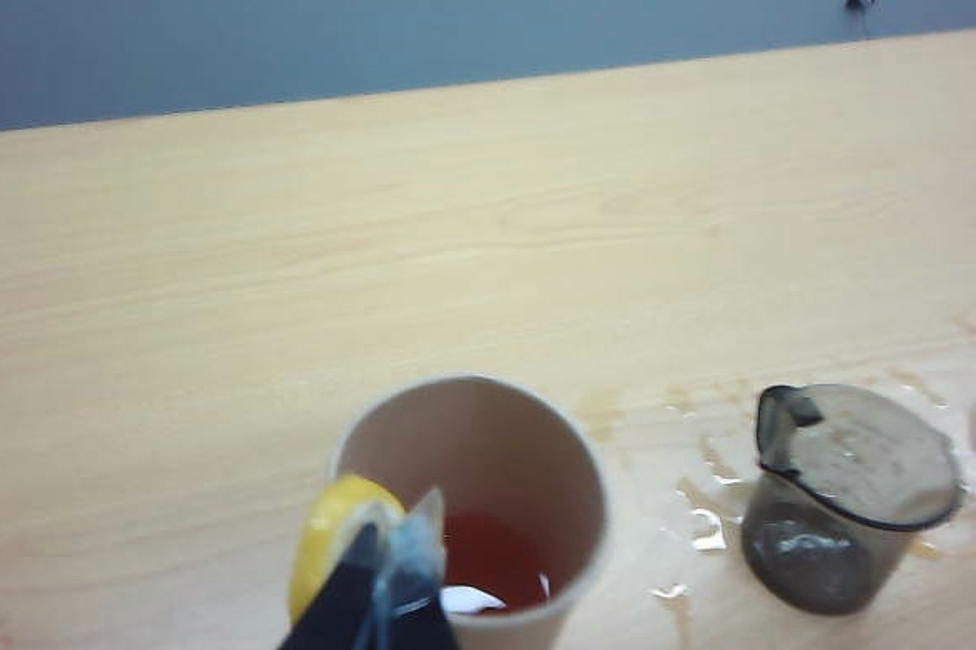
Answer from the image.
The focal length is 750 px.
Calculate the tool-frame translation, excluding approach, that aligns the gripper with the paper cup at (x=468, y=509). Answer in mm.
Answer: 11 mm right, 117 mm down
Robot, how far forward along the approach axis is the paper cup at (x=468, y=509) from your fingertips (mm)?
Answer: 113 mm
